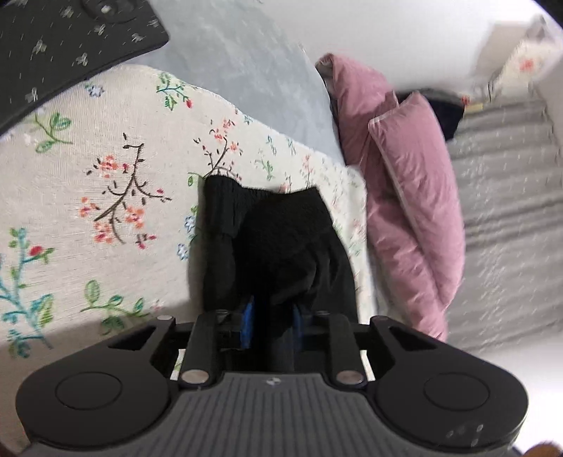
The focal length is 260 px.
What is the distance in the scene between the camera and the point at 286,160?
283 millimetres

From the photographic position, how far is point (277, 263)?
153 millimetres

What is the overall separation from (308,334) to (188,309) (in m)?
0.07

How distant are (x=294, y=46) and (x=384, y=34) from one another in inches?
43.22

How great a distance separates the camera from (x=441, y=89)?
5.262 feet

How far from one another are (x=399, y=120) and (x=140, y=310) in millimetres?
640

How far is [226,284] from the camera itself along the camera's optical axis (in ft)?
0.47

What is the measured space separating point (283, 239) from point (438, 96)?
224.4cm

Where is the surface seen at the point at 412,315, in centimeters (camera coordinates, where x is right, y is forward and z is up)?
(38.4, 62.6, -20.7)

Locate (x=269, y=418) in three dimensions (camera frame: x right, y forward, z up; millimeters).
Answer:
(-1, 46, -38)

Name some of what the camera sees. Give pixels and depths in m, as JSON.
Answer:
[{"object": "floral bedspread", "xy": [89, 183], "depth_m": 0.091}]

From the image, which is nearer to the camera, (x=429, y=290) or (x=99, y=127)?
(x=99, y=127)

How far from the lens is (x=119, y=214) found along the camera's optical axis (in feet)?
0.34

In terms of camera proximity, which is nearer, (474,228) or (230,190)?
(230,190)

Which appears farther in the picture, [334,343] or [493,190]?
[493,190]

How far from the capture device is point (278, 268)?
5.97 inches

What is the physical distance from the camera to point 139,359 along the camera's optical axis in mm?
62

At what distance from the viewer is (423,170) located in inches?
21.55
